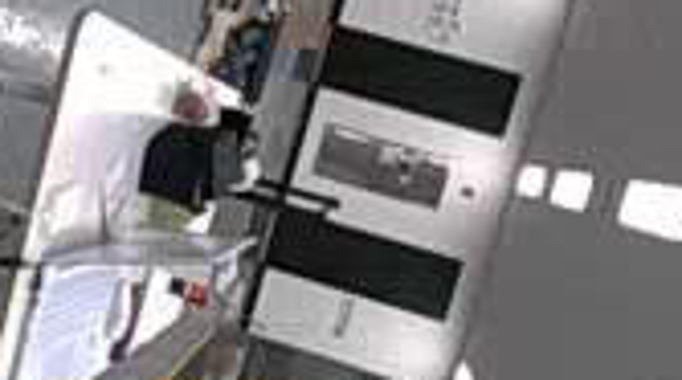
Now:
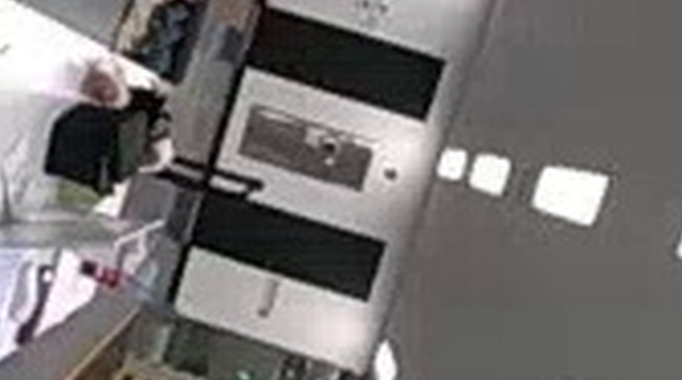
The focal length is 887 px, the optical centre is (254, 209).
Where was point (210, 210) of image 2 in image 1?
[285, 230]
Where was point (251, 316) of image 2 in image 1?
[326, 336]
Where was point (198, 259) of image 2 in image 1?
[273, 279]
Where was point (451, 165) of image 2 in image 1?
[530, 182]
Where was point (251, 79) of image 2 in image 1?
[324, 99]
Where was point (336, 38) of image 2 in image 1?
[409, 56]
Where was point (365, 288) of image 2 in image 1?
[442, 308]
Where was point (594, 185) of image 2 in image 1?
out of view
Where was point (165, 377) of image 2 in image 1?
out of view
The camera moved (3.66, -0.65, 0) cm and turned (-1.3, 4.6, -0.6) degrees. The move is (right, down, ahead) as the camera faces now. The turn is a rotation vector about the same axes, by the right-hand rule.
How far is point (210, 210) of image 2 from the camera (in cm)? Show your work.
Same point in image 1: (285, 230)
Lens distortion: small
With the camera's turn undone = (285, 230) rotated by (1.3, -4.6, 0.6) degrees = (214, 210)
Disparity in x = 214 - 210 = 4 px, too small to triangulate
Estimated depth ~ 995.8 cm
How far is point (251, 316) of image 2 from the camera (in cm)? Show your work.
Same point in image 1: (326, 336)
Lens distortion: small
With the camera's turn undone = (326, 336) rotated by (1.3, -4.6, 0.6) degrees = (253, 316)
Disparity in x = 253 - 251 = 2 px, too small to triangulate
Estimated depth ~ 992.0 cm
